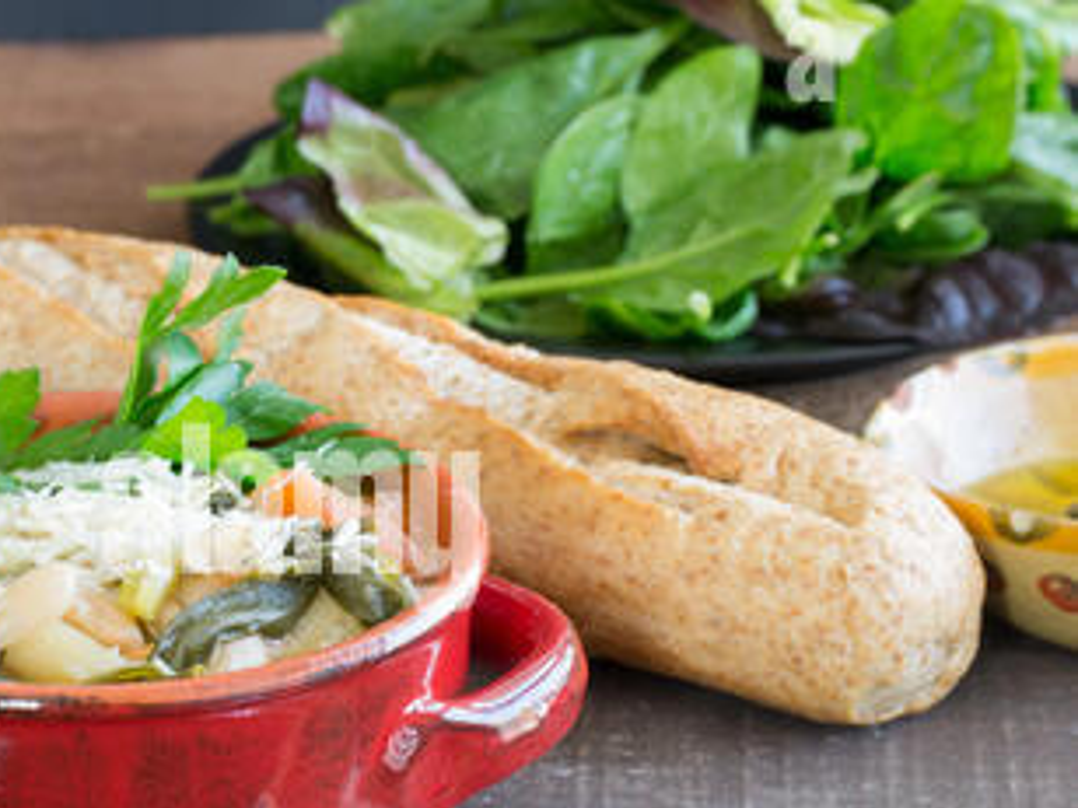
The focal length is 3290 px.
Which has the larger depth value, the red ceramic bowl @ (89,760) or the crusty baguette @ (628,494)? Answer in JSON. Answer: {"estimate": "crusty baguette"}
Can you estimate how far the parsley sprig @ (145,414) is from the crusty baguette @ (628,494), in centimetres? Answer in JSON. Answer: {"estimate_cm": 10.6}
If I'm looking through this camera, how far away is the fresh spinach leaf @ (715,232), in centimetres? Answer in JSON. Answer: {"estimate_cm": 82.4}
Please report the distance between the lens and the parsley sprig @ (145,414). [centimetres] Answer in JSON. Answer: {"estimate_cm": 65.0}
